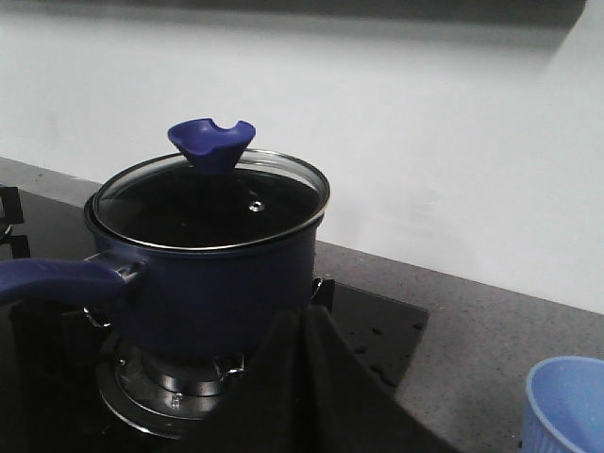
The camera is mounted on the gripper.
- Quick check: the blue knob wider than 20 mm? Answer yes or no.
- Yes.
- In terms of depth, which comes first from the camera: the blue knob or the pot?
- The pot.
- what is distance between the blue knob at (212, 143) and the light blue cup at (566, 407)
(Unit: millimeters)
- About 273 mm.
